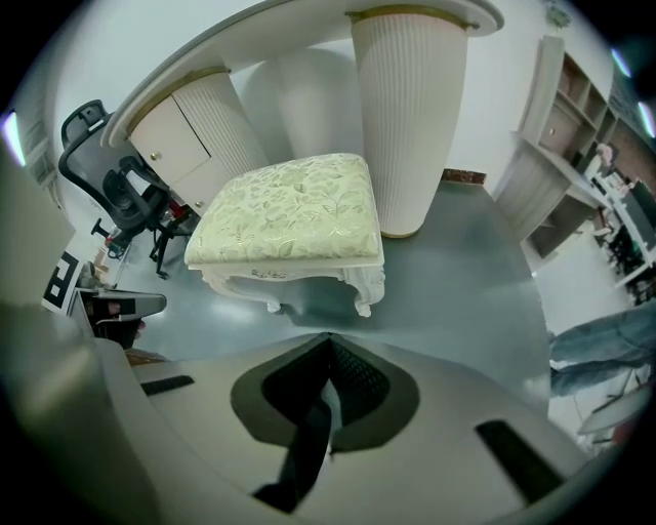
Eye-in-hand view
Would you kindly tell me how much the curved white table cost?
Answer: I'm sorry, but I can't tell its price from the photo.
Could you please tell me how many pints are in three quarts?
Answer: Six pints
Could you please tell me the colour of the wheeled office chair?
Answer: Black
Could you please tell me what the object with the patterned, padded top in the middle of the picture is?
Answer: It is a cushioned stool with a floral-patterned seat and carved white legs.
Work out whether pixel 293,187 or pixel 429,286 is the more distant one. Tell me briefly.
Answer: pixel 429,286
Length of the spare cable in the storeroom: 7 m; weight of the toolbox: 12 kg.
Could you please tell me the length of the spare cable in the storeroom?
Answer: 7 m
